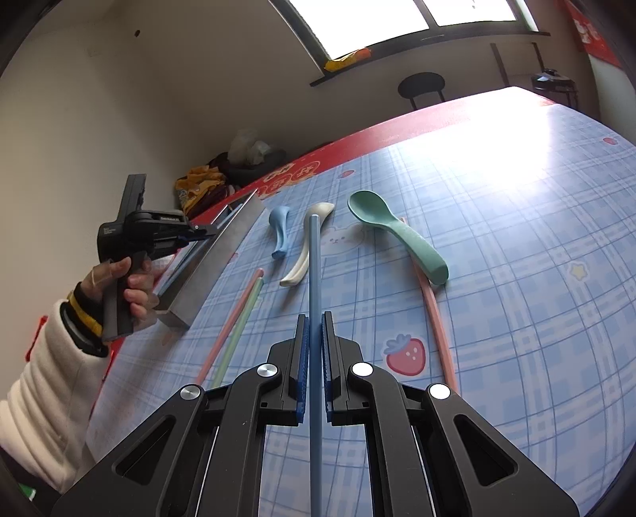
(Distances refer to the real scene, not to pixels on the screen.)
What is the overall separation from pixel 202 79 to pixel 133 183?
1303 millimetres

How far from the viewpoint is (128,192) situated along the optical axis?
0.811 feet

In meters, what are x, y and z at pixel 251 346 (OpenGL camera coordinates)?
(-0.055, -0.073, -0.205)

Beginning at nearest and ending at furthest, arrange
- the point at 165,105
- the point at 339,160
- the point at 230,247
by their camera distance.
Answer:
the point at 230,247
the point at 339,160
the point at 165,105

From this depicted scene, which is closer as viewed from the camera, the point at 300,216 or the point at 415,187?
the point at 415,187

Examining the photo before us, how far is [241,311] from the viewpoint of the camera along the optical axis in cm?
25.2

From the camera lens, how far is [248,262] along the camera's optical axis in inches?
12.88

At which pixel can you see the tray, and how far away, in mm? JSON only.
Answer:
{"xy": [223, 255], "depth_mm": 355}

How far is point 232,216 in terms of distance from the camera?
15.02 inches

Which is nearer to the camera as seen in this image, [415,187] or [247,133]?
[415,187]

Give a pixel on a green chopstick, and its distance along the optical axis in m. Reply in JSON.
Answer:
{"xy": [238, 333], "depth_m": 0.224}

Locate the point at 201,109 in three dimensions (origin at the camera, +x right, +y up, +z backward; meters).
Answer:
(-0.681, 0.938, -1.160)

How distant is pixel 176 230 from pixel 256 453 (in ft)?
1.02

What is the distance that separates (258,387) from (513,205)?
8.93 inches

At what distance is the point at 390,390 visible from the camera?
63mm

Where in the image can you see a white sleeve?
(48, 378)

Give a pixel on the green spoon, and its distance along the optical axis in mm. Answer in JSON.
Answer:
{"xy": [398, 235], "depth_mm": 181}

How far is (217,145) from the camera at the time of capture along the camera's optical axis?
1321mm

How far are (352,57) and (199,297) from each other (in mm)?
1240

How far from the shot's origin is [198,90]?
1.07 metres

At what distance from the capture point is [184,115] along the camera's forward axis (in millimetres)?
1187
